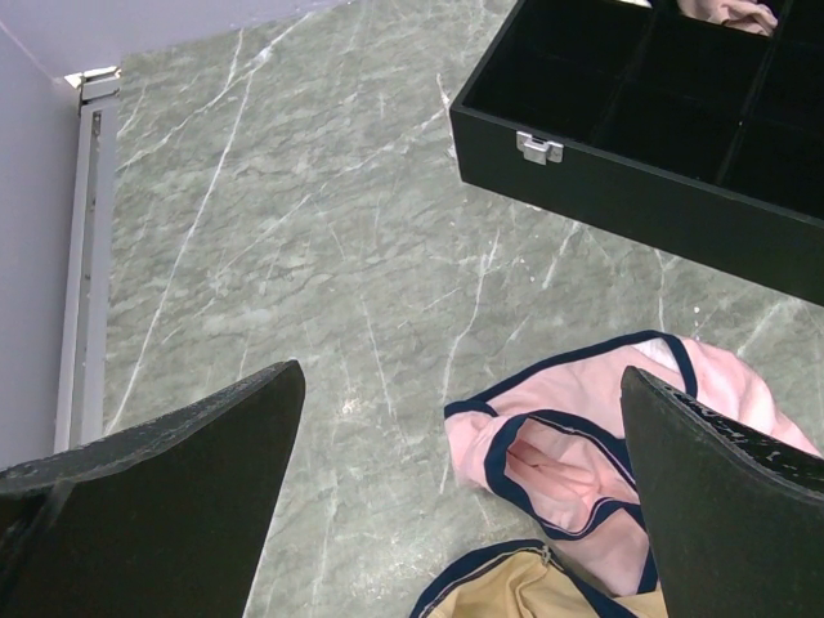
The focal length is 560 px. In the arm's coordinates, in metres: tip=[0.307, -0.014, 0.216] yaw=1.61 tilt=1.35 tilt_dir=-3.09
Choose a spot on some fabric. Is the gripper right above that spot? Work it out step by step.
Fabric: at (534, 431)
Where the gripper would land: (493, 474)
Error right in the picture ≈ 0.021 m
Error up in the picture ≈ 0.028 m
Picture right, in the arm's axes = (cos(yaw), sin(yaw)) = (cos(1.61), sin(1.61)) = (-0.039, 0.999)
Picture up, in the arm's axes = (-sin(yaw), cos(yaw)) = (-0.999, -0.039)
Move = error right · picture right + error up · picture up = 0.021 · (-0.039, 0.999) + 0.028 · (-0.999, -0.039) = (-0.029, 0.020) m
Target = tip + move = (0.307, -0.014) + (-0.029, 0.020) = (0.278, 0.006) m
Distance to move = √((-0.029)² + 0.020²) = 0.035 m
Lined up (within 0.02 m)? 0.035 ≥ 0.02, so no
